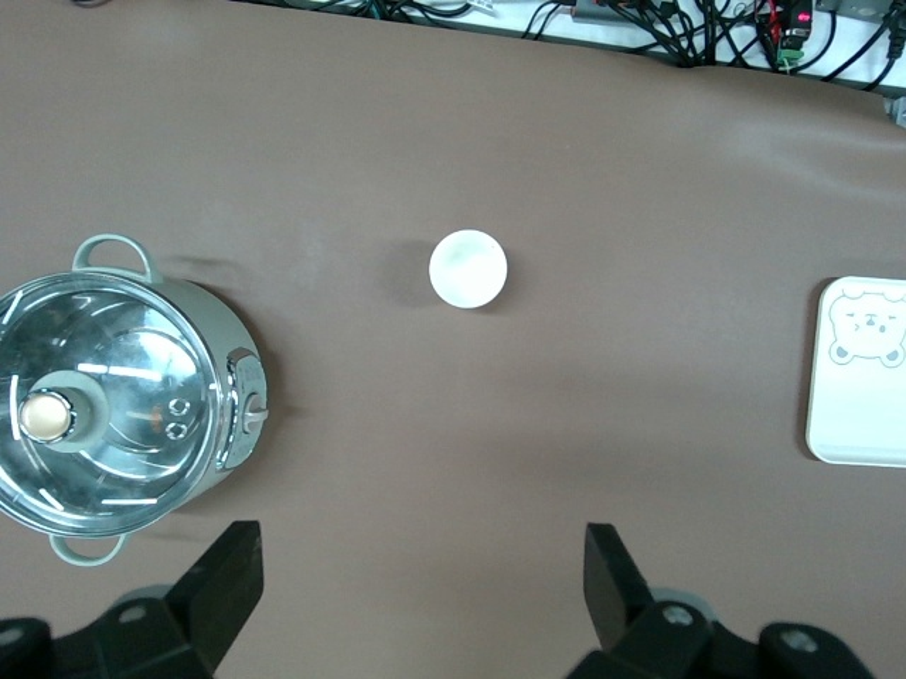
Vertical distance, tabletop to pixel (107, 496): 75mm
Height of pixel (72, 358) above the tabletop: 59mm
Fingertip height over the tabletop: 470mm
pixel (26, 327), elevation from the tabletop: 108mm
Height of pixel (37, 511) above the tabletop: 112mm
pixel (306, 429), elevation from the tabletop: 0mm
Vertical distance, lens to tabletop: 631mm
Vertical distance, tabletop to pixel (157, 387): 54mm
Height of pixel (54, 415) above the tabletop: 190mm
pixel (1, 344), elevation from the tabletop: 121mm
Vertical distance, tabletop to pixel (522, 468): 0mm
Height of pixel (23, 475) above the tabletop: 106mm
